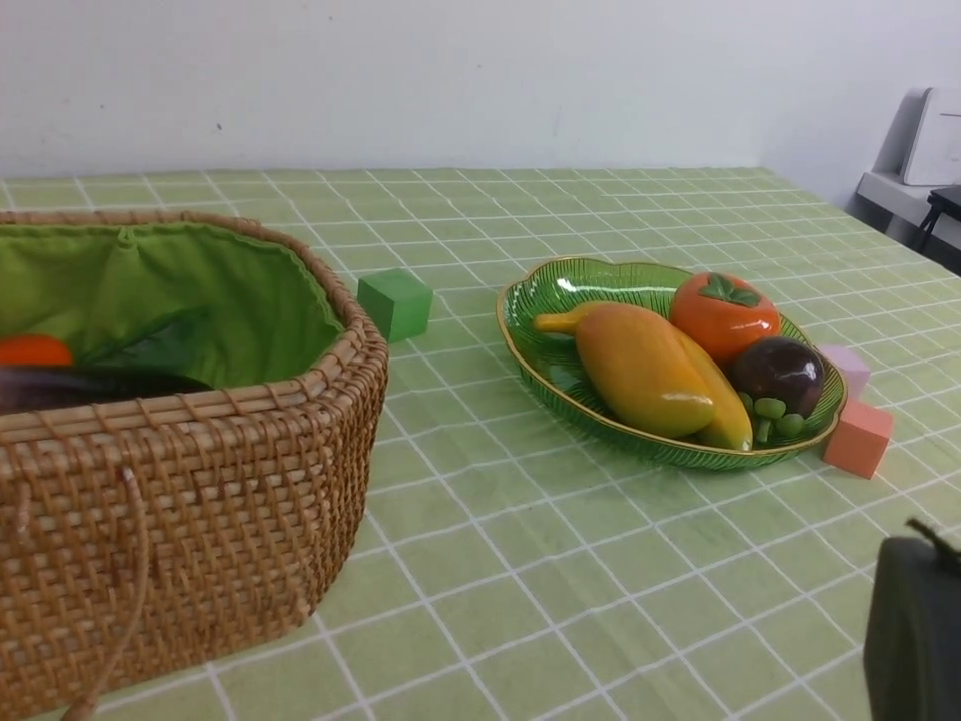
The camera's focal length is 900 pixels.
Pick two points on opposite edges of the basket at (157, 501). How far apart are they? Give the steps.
Real span ≈ 19.6 cm
Edges: (173, 213), (173, 671)
Span in pixels = 671 - 213 = 458 px
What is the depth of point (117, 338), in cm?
42.0
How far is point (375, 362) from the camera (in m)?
0.35
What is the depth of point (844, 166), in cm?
124.0
